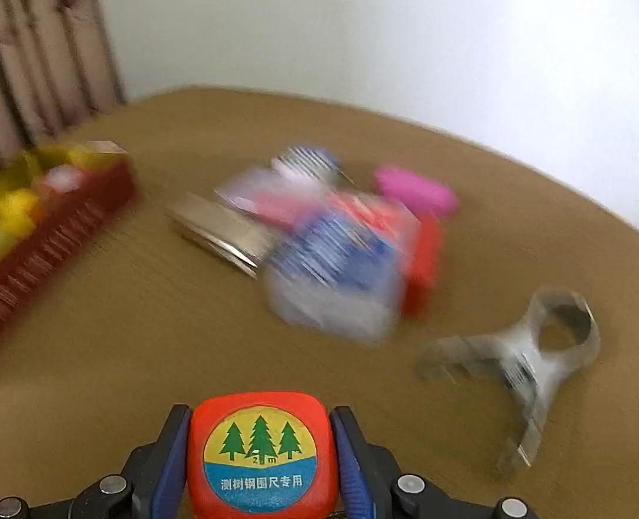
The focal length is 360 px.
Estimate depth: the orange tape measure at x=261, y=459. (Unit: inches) 3.3 inches.
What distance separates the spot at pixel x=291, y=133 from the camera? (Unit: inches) It's 16.2 inches away.
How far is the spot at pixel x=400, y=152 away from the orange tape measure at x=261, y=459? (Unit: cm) ~35.1 centimetres
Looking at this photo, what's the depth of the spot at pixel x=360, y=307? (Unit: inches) Approximately 7.1 inches.
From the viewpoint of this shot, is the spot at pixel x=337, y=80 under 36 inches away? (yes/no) yes
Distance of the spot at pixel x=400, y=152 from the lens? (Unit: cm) 37.4 centimetres, roughly.
